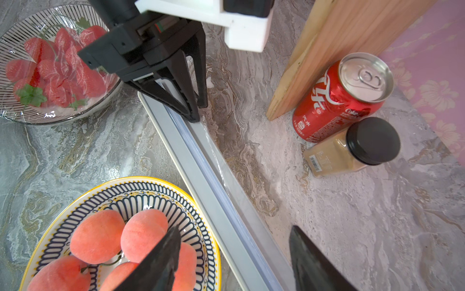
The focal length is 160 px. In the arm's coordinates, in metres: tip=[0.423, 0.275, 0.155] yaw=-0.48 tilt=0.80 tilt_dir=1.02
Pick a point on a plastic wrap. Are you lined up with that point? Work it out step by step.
Plastic wrap: at (52, 90)
Spot straight below the gripper: (228, 221)
Gap right in the picture: about -0.243 m
Gap up in the picture: about 0.149 m
Picture right, in the arm's axes = (cos(yaw), sin(yaw)) = (cos(-0.48), sin(-0.48)) = (0.887, -0.462)
Picture up, in the arm's axes = (-sin(yaw), cos(yaw)) = (0.462, 0.887)
Move = gap right * picture right + gap up * picture up = -0.243 * (0.887, -0.462) + 0.149 * (0.462, 0.887) = (-0.147, 0.244) m
New position = tip + move = (0.423, 0.275) + (-0.147, 0.244) = (0.276, 0.519) m
Distance to move = sqrt((-0.147)^2 + 0.244^2) = 0.285 m
Lined up (within 0.02 m)? 0.285 >= 0.02, so no
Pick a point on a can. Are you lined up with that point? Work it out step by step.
Can: at (354, 87)
Spot straight below the gripper: (228, 221)
Gap right in the picture: about 0.116 m
Gap up in the picture: about 0.117 m
Picture right, in the arm's axes = (cos(yaw), sin(yaw)) = (cos(-0.48), sin(-0.48)) = (0.887, -0.462)
Picture up, in the arm's axes = (-sin(yaw), cos(yaw)) = (0.462, 0.887)
Move = gap right * picture right + gap up * picture up = 0.116 * (0.887, -0.462) + 0.117 * (0.462, 0.887) = (0.157, 0.050) m
New position = tip + move = (0.423, 0.275) + (0.157, 0.050) = (0.580, 0.325) m
Distance to move = sqrt(0.157^2 + 0.050^2) = 0.165 m
Lined up (within 0.02 m)? 0.165 >= 0.02, so no
